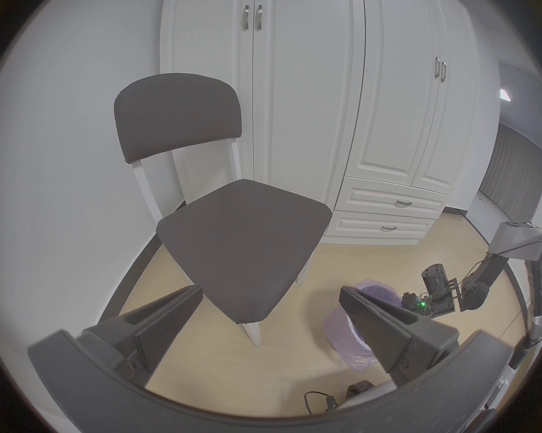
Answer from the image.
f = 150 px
[INFO] the surface at x=320, y=226 range from camera: 14.7 inches
[INFO] true distance the surface at x=273, y=345 to the surface at x=320, y=226: 19.3 inches
[INFO] nearer item, the surface at x=219, y=91 vs the surface at x=254, y=113: the surface at x=219, y=91
[INFO] camera range to the surface at x=334, y=277: 28.3 inches
[INFO] foreground pick, the surface at x=245, y=209 vs the surface at x=216, y=256: the surface at x=216, y=256
[INFO] camera depth of the surface at x=273, y=345: 18.6 inches
[INFO] the surface at x=219, y=91 to the surface at x=245, y=209 dist: 14.9 inches
